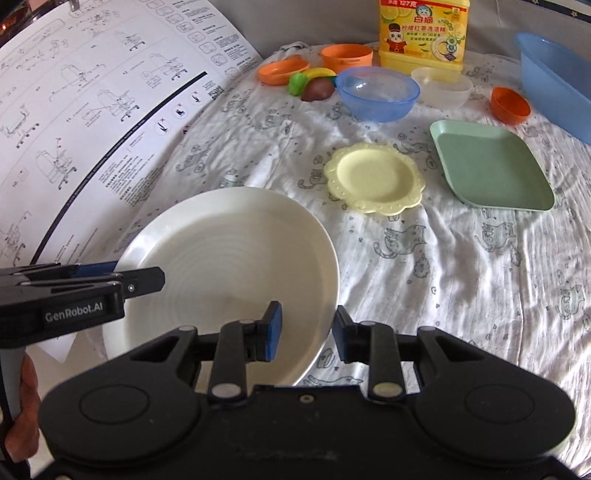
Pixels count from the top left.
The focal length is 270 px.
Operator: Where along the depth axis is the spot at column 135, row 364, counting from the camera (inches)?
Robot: 2.3 in.
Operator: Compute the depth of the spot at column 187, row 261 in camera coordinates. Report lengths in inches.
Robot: 7.7 in.
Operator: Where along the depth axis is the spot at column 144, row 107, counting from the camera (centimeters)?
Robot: 37.1 cm.
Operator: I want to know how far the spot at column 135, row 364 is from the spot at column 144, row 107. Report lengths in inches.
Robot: 18.7 in.
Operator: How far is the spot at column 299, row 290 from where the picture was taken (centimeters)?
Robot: 16.7 cm.
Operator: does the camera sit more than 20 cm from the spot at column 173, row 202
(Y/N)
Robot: Y.
